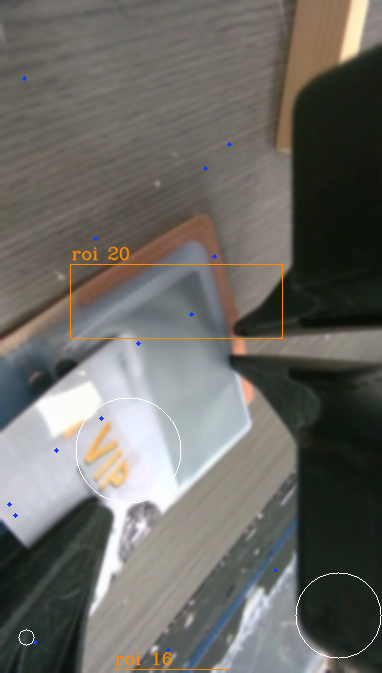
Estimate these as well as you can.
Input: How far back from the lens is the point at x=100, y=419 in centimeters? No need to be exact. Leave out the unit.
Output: 11
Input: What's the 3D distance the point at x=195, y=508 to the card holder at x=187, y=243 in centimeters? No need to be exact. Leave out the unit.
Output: 14
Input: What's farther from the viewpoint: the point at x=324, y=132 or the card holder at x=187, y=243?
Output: card holder at x=187, y=243
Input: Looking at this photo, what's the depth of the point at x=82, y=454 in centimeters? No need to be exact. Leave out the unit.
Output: 10
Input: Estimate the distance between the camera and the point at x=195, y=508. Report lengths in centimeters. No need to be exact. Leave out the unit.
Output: 19
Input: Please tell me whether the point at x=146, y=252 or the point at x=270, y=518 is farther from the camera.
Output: point at x=270, y=518
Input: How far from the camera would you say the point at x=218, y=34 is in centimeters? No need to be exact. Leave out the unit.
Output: 11
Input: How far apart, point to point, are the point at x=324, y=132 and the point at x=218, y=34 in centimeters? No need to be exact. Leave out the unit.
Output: 11
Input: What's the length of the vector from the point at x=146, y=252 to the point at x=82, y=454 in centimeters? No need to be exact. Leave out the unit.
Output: 7
